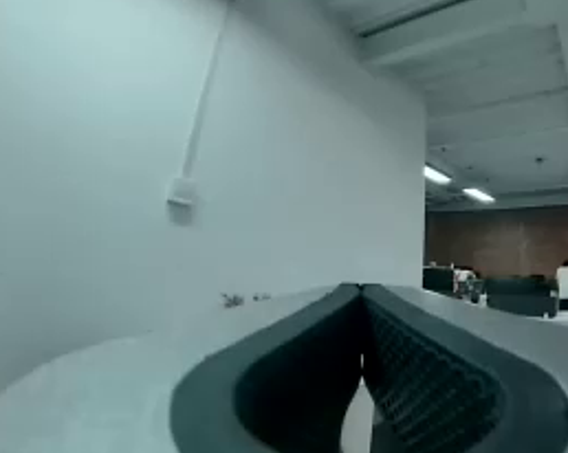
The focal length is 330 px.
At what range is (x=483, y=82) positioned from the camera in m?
2.264

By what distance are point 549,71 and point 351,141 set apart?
1.806m

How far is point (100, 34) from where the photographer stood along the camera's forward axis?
0.993 meters

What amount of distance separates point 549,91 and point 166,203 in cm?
308.4

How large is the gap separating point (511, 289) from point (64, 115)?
478.6cm

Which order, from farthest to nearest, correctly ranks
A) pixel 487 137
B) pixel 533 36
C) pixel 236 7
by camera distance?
pixel 487 137 → pixel 533 36 → pixel 236 7

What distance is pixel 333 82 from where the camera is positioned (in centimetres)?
182.0

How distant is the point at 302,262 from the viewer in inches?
67.40

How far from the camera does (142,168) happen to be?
3.831ft

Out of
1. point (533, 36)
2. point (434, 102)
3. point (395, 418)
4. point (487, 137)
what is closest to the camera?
point (395, 418)

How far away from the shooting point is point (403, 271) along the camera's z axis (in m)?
2.404

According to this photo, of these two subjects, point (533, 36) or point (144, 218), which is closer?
point (144, 218)

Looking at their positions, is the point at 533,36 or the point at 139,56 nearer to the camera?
the point at 139,56

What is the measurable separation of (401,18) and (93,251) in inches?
79.59

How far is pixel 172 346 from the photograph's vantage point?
0.286 ft

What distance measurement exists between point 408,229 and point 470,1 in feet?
5.570

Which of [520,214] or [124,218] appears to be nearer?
[124,218]

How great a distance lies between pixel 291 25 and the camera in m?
1.568

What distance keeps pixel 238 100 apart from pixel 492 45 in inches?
71.15

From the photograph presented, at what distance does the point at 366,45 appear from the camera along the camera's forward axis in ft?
6.473

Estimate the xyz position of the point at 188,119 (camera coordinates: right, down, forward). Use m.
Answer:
(-0.387, -0.400, 1.262)

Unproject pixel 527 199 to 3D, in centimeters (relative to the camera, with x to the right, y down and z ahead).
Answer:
(383.3, -22.8, 444.4)

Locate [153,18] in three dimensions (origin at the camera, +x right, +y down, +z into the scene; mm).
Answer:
(-545, -756, 1102)
